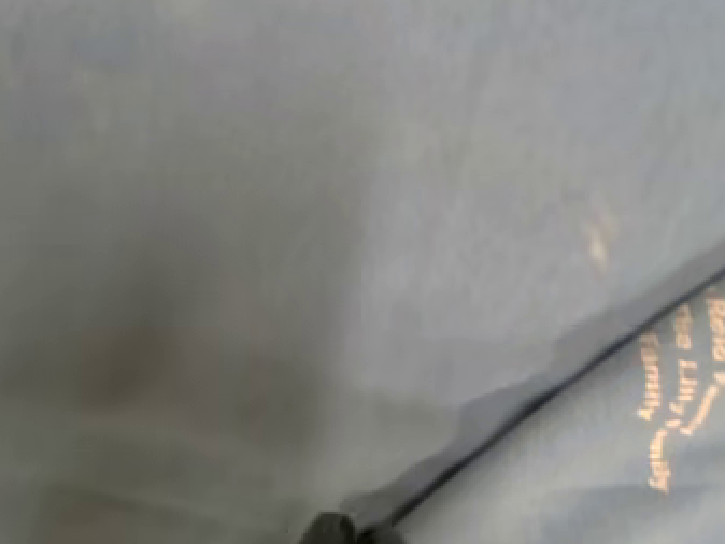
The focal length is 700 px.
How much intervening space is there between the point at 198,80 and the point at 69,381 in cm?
7.6

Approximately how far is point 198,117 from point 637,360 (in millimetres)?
121

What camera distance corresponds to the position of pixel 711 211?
175mm

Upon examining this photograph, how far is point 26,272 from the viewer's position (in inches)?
6.28

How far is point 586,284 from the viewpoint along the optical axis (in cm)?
17.2

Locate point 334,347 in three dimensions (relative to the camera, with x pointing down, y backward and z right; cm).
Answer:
(1.8, -16.6, -0.7)

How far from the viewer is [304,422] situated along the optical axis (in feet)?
0.542

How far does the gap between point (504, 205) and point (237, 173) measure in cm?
6.4

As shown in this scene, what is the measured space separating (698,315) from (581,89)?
0.208 ft

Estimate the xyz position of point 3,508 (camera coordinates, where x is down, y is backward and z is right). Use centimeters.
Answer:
(5.5, -15.8, -8.3)

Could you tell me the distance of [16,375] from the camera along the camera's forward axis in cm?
15.9

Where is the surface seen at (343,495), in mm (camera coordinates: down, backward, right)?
(54, -166, -5)

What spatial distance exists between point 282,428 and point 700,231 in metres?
0.114

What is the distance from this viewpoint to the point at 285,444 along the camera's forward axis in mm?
165

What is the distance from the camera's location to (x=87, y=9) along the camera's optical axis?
0.161 metres

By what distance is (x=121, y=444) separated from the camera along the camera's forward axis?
16.1cm

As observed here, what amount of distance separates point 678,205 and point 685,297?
0.076 ft

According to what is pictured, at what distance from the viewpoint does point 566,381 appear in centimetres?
17.1
